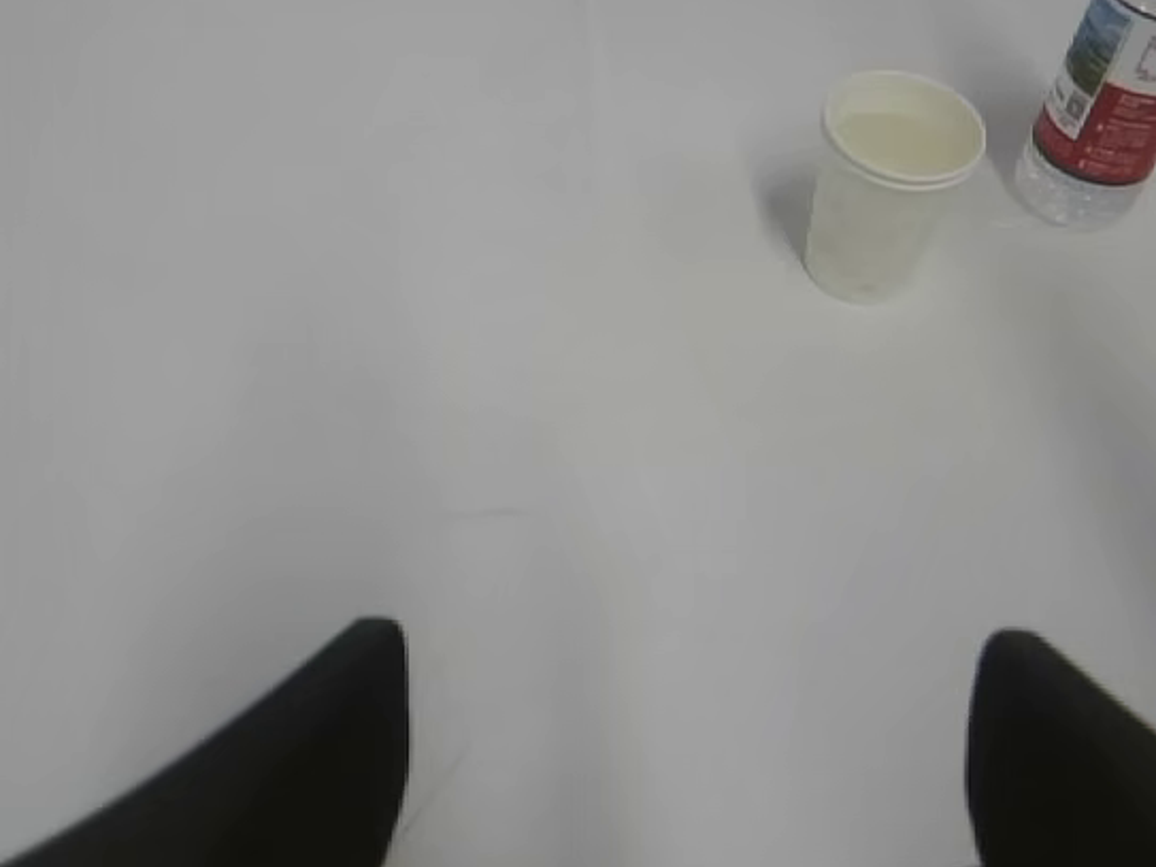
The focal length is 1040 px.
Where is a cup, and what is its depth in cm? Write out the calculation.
Pixel: (901, 133)
Edge pixels: (812, 278), (933, 82)
Apparent size = √((933 − 812)² + (278 − 82)²) = 230 px
Actual size ≈ 10.4 cm
Depth = focal length × actual size / apparent size = 1040 × 10.4 / 230 = 47.0 cm
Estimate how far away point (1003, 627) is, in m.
0.403
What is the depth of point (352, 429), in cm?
44.3
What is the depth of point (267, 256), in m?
0.505
